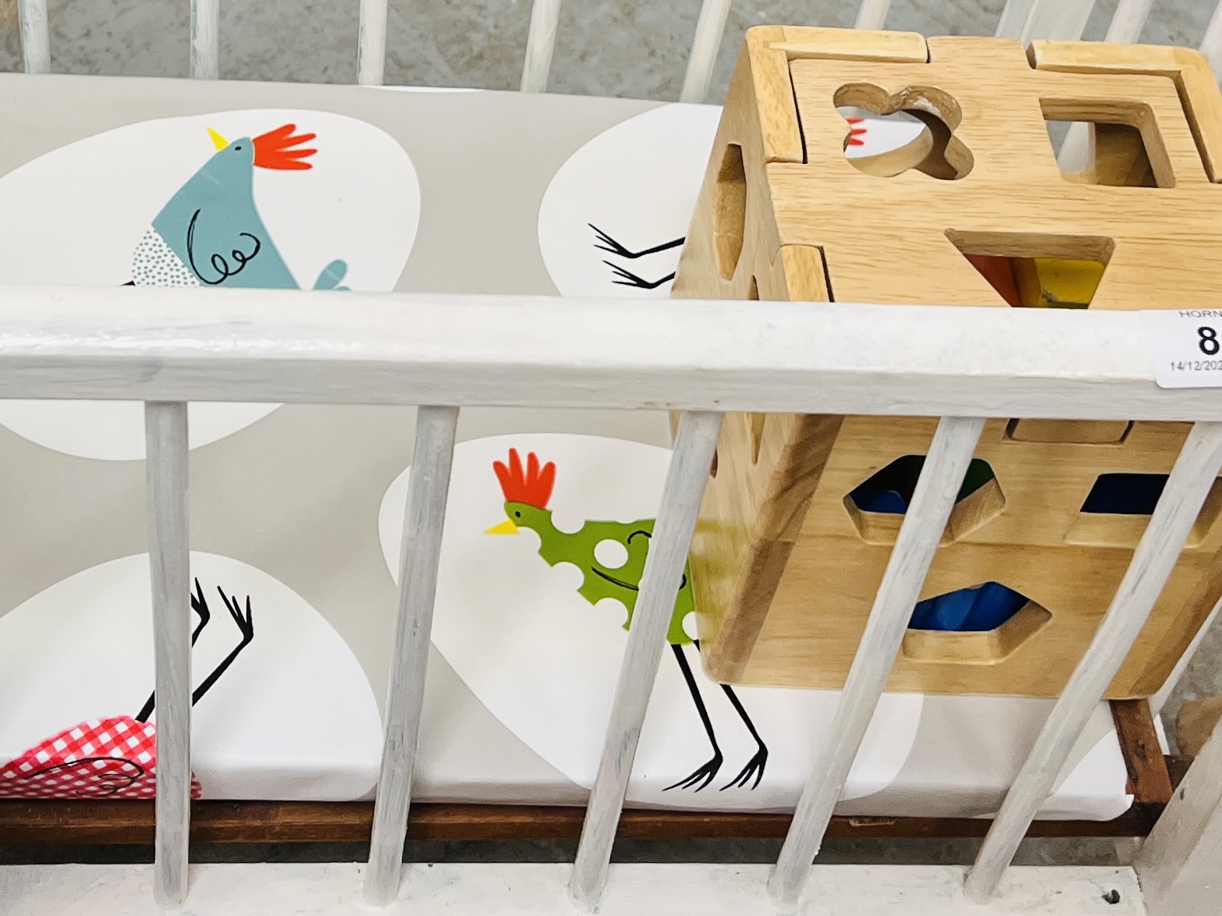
Query: What's the camera's distance to the crib top rail @ (445, 354) (meters)?
Result: 0.555m
Query: Is the wooden slat base of crib @ (427, 827) less than 0.5m out from the lens?
Result: nope
Query: What depth does the camera see the mattress with chicken print @ (244, 465) at (meters)?
Result: 0.773m
Query: Which of the wooden shape sorter cube @ (996, 241) and point (284, 134) is at the greater distance from the camera?
Result: point (284, 134)
Query: Which is farther out, point (396, 165) or point (60, 569)?
Result: point (396, 165)
Query: Tell me how far it is between the crib top rail @ (445, 354) and the wooden slat base of crib @ (427, 827). In meters, please.
Result: 0.231m
Query: Could you estimate how far point (985, 621) is from the camera (meters)?
Result: 0.744m
